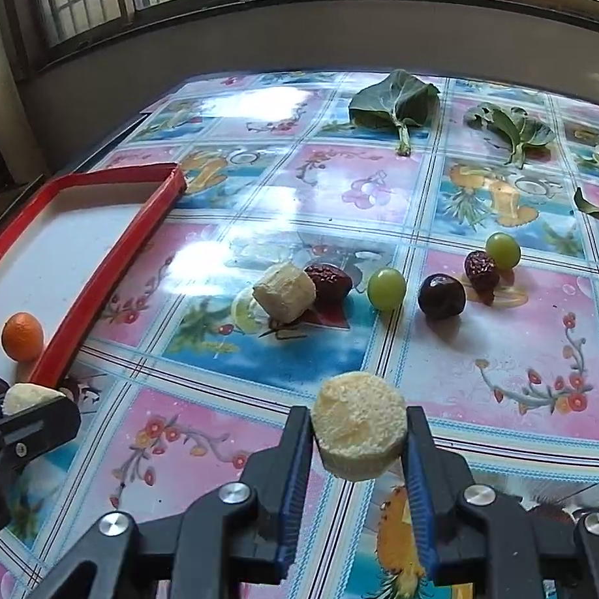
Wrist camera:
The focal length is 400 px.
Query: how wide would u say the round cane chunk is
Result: 2.6 cm
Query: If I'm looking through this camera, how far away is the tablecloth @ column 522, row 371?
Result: 21.1 cm
